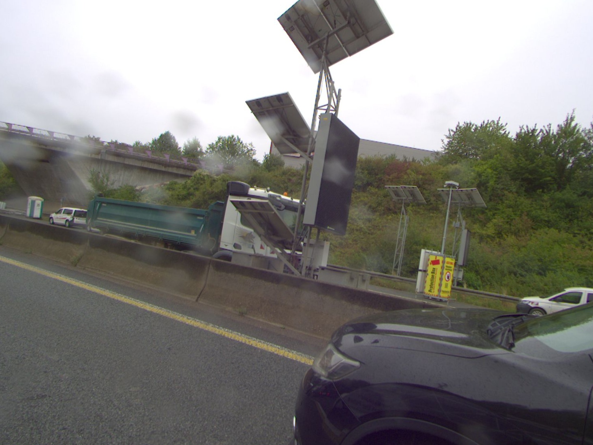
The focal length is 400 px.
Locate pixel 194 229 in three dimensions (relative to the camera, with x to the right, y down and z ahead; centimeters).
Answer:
(-316, 23, 1247)

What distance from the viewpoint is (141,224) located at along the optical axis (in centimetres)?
1384

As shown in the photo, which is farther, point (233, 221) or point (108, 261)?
point (233, 221)

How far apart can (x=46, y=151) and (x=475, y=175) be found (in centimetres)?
5109

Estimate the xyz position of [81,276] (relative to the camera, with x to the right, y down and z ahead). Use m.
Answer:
(-4.31, 1.04, 8.10)

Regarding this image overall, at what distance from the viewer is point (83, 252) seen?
9634 millimetres

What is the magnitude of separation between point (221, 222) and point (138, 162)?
138ft

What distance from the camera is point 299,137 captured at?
8514 mm

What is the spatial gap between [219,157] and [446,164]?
120 ft

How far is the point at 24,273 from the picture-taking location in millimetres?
7709

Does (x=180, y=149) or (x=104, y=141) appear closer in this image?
(x=104, y=141)

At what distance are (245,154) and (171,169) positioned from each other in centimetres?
1846

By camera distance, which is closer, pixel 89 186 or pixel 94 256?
pixel 94 256

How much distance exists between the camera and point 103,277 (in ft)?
28.2

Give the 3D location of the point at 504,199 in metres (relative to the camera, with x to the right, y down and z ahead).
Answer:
(16.33, -1.75, 31.00)

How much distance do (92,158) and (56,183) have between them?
7719mm

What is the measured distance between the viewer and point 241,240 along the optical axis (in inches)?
454

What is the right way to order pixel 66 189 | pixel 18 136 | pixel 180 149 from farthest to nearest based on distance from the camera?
1. pixel 180 149
2. pixel 66 189
3. pixel 18 136

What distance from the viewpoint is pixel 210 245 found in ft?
40.9

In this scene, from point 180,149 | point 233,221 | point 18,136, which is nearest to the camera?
point 233,221

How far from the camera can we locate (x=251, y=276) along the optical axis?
697 cm

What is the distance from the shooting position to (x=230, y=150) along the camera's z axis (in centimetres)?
6661

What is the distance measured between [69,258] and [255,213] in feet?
15.7
